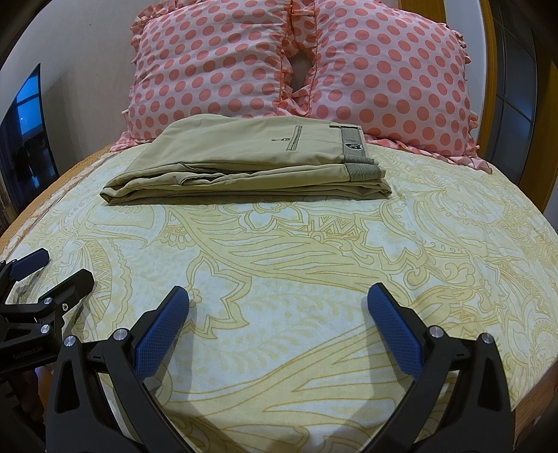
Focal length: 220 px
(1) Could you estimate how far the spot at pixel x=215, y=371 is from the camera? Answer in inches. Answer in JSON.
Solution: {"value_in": 3.2}
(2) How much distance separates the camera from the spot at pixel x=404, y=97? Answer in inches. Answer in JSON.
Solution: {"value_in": 11.7}
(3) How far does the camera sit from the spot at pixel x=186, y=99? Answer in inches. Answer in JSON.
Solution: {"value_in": 14.7}
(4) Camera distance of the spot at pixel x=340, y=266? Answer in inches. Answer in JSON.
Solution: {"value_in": 5.2}
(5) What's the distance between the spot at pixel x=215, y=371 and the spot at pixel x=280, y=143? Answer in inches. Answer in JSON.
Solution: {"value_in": 10.4}
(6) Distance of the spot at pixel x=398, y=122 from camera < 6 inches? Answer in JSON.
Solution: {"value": false}
